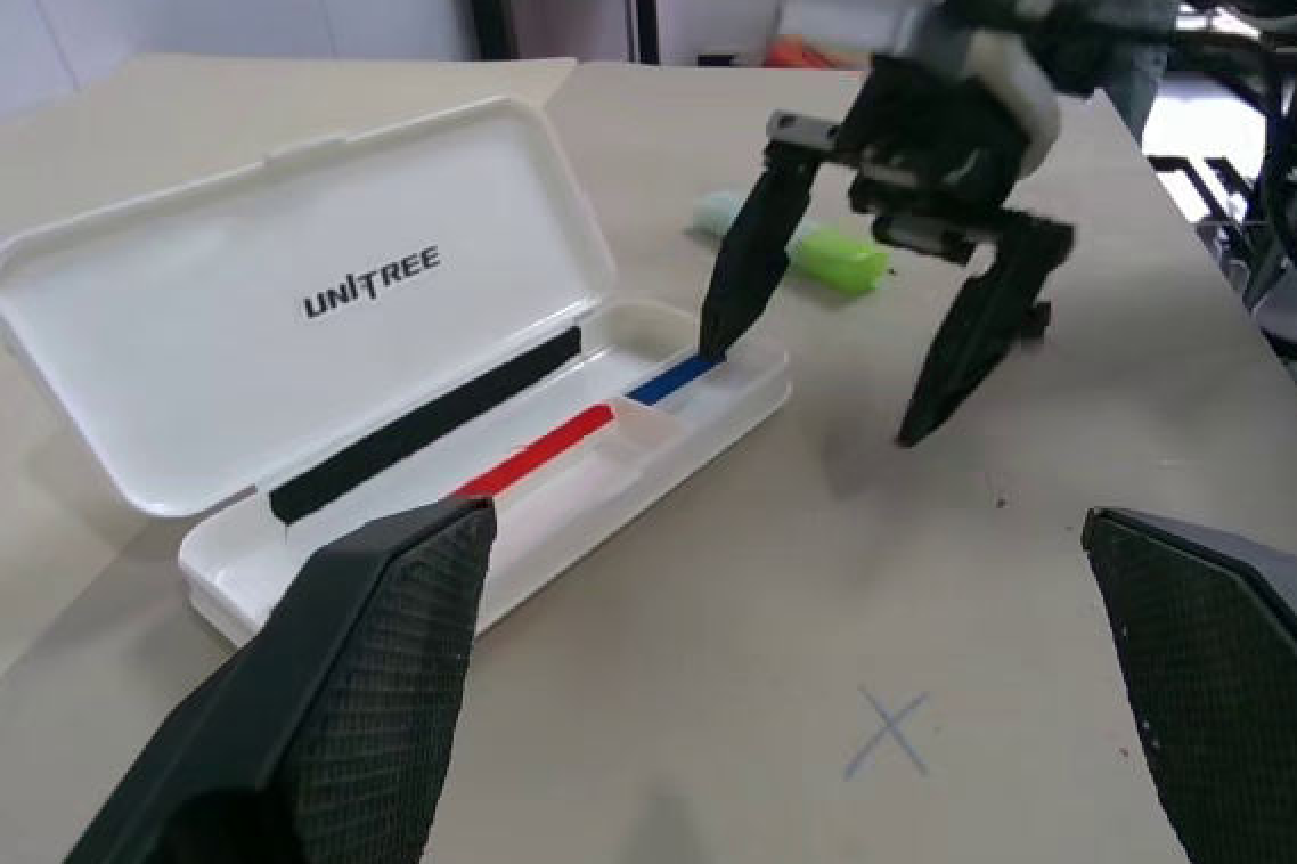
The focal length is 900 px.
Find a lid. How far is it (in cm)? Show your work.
Position in the image: (231, 324)
Endpoints: (54, 395), (582, 193)
Apparent span = sqrt((582 - 54)^2 + (395 - 193)^2) = 565 px
Real span: about 17.4 cm
Distance from the camera = focal length * real span / apparent span = 900 * 17.4 / 565 = 27.7 cm
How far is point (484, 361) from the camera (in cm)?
30.3
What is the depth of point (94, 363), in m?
0.23
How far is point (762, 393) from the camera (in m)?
0.30
